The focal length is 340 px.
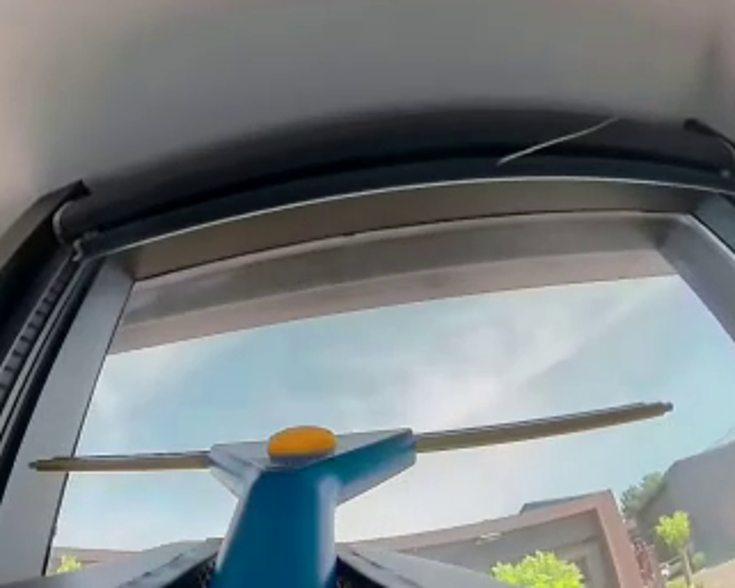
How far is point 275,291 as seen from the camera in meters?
0.397

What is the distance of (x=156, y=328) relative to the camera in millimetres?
358

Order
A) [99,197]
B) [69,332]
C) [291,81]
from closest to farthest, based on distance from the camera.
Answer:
1. [69,332]
2. [99,197]
3. [291,81]

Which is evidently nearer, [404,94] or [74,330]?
[74,330]

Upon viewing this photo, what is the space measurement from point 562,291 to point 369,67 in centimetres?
34.6

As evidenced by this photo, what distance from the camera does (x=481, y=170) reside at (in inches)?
12.18

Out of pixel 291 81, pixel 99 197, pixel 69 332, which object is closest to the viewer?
pixel 69 332

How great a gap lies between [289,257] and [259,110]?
168 mm

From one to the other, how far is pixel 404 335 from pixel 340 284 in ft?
0.309

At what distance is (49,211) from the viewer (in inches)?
10.68

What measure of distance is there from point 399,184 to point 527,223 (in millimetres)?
213

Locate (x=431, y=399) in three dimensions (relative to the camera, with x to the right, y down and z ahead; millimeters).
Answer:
(69, 106, 352)

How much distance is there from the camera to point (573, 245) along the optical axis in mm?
453

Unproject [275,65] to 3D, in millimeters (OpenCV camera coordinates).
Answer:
(-83, -247, 341)

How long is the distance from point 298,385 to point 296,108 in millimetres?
308

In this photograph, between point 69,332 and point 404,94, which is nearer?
point 69,332

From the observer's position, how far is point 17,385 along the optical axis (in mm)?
154

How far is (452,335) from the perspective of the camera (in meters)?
0.403

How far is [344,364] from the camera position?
1.225 feet

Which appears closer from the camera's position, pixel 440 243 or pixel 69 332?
pixel 69 332

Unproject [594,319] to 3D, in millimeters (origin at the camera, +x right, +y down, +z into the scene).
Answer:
(285, 20, 421)

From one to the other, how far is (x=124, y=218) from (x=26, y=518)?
264 mm

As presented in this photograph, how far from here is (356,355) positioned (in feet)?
1.252
